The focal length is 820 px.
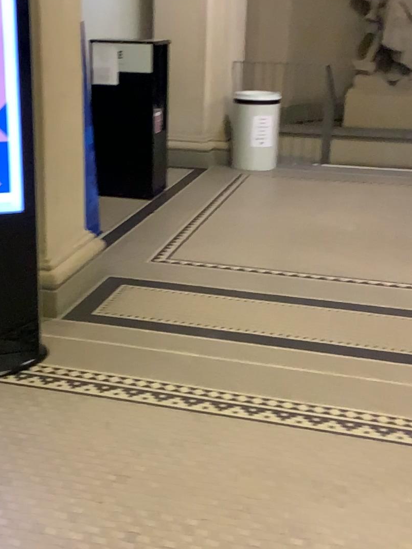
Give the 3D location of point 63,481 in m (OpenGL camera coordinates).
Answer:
(-0.47, -0.68, -2.69)

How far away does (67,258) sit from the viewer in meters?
4.31

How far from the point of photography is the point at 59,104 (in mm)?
4032

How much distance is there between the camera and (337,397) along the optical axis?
3357 millimetres

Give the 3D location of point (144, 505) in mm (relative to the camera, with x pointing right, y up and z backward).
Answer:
(-193, -719, -2594)

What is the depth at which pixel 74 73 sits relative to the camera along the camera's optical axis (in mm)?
4146

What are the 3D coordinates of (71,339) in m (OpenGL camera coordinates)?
(-0.62, -0.30, -3.78)

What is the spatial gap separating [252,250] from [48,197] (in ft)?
4.67

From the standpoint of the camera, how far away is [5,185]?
3.35 meters

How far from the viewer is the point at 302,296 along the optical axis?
14.4 feet

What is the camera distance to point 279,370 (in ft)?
11.7

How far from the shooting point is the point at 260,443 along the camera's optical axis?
9.79 feet

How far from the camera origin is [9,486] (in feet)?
8.71
